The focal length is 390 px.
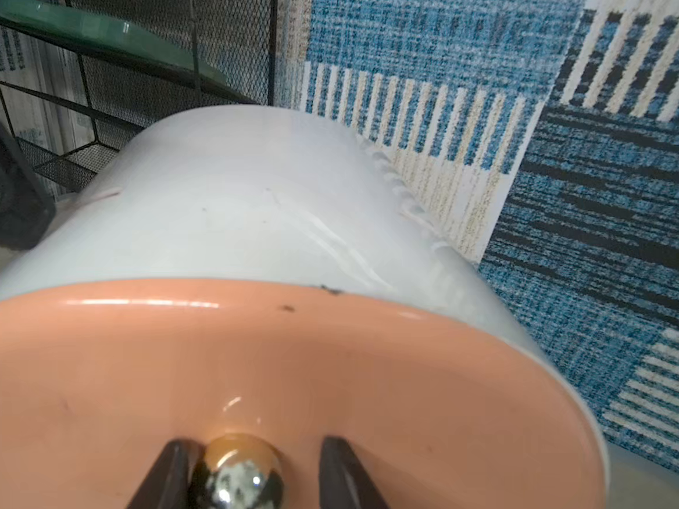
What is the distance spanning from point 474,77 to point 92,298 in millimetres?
363

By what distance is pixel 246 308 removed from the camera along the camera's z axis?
0.07m

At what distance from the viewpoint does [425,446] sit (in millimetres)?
92

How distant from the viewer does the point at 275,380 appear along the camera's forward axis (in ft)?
0.26

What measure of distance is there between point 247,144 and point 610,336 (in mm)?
387

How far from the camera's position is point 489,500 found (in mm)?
102

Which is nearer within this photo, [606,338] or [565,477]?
[565,477]

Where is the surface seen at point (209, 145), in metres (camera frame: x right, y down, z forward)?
(-0.052, -0.041, 0.149)

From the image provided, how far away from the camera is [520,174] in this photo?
38.1 cm

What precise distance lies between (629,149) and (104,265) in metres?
0.39

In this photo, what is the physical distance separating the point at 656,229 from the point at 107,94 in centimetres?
62.1

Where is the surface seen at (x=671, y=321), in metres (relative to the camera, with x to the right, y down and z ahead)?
(0.262, 0.049, 0.388)

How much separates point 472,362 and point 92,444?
8.3 cm

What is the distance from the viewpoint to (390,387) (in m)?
0.08

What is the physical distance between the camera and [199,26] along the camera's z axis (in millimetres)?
423

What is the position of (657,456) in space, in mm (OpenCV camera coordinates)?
(282, 172, 438)

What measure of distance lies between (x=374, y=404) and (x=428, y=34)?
34.8 cm

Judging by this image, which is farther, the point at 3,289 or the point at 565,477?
the point at 565,477

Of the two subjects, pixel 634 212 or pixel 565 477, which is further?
pixel 634 212

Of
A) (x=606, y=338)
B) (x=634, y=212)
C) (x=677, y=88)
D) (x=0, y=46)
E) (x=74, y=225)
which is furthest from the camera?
(x=0, y=46)

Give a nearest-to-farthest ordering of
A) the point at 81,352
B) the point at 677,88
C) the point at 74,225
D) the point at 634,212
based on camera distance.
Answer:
1. the point at 81,352
2. the point at 74,225
3. the point at 677,88
4. the point at 634,212

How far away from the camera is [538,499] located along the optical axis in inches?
4.11

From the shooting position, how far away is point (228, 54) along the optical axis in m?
0.42
